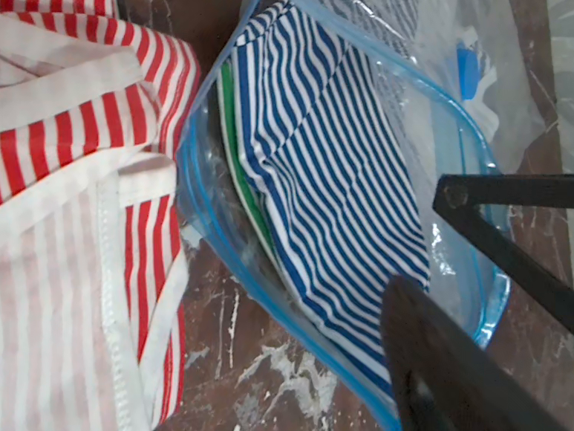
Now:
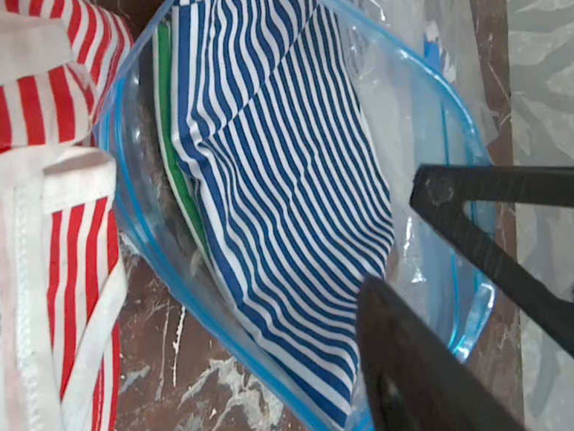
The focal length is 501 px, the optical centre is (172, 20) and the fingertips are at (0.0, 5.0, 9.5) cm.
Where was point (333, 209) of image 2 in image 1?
[379, 215]
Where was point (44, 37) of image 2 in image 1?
[121, 61]
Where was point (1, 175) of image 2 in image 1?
[89, 172]
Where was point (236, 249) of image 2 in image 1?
[298, 250]
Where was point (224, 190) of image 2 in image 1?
[286, 200]
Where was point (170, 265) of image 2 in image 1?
[241, 263]
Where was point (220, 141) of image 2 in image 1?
[280, 158]
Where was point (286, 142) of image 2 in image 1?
[336, 156]
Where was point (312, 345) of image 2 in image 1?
[368, 332]
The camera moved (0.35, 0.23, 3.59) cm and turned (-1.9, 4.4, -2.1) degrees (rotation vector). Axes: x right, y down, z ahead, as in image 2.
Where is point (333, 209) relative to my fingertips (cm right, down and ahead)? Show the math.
Same point in image 1: (379, 215)
Lens distortion: small, but non-square pixels can throw off triangulation
Depth ≈ 30.1 cm
Right of the camera ≈ 9.7 cm
Down from the camera ≈ 10.6 cm
From the fingertips = (right, down, depth) - fingertips = (9.7, 10.6, 30.1) - (0.0, 5.0, 9.5) = (9.7, 5.6, 20.6) cm
Between the fingers? no
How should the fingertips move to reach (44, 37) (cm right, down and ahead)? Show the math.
Same point in image 1: (121, 61)
Lens distortion: small
Corrected for the turn = (121, 61) rotated by (1.9, -4.4, 2.1) degrees = (81, 42)
Disparity in x = 81 - 44 = 37 px
Pixels from centre = 81 - 172 = -91 px
Depth = (focal length · move right - pixels from centre · move ahead) / disparity = (501 · 0.35 - (-91) · 3.59) / 37 = (175.35 - (-326.69)) / 37 = 502.04 / 37 = 13.6 cm
Right of the camera = (x - centre x) · depth / focal length = (44 - 172) · 13.6 / 501 = -3.5 cm
Down from the camera = (y - centre y) · depth / focal length = (37 - 20) · 13.6 / 501 = 0.5 cm
From the fingertips = (right, down, depth) - fingertips = (-3.5, 0.5, 13.6) - (0.0, 5.0, 9.5) = (-3.5, -4.5, 4.1) cm
Between the fingers? no
